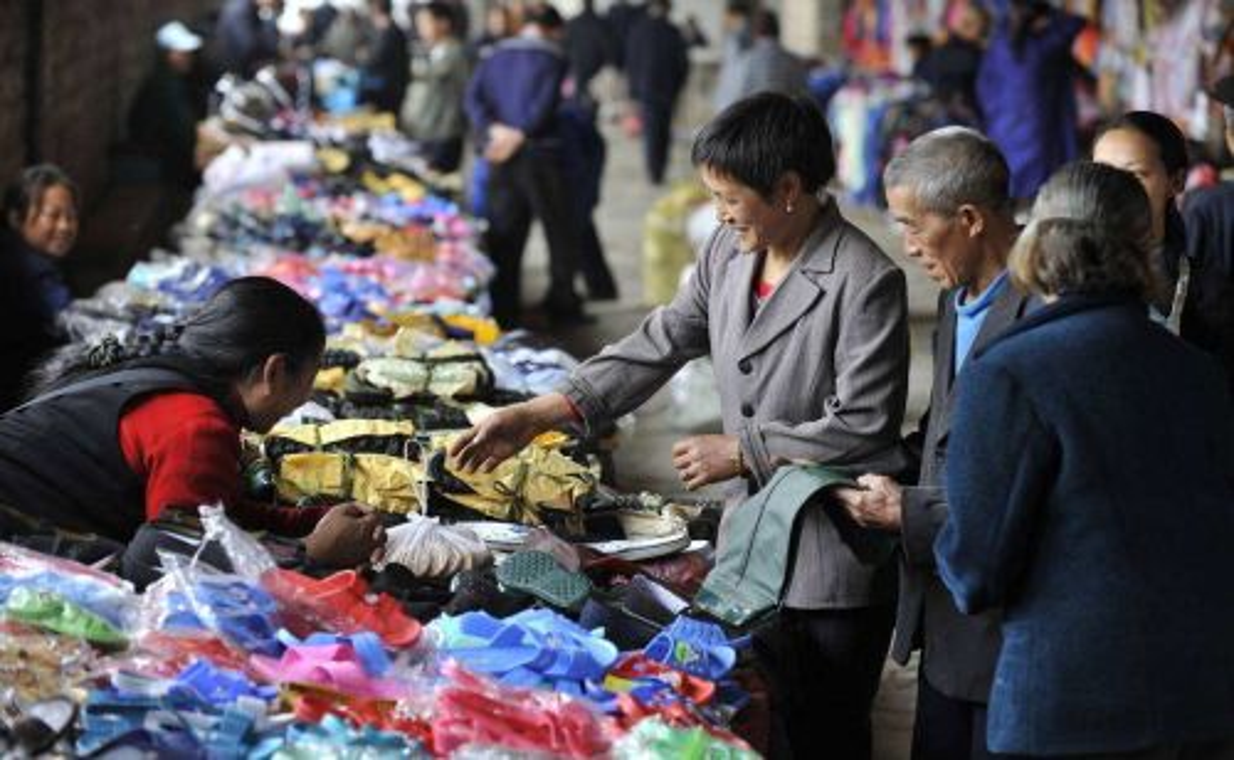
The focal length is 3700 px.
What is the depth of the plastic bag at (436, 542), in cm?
809.7
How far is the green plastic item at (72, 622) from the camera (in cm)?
666.8
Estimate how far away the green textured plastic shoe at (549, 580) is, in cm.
769.5
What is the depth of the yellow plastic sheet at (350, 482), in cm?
921.8
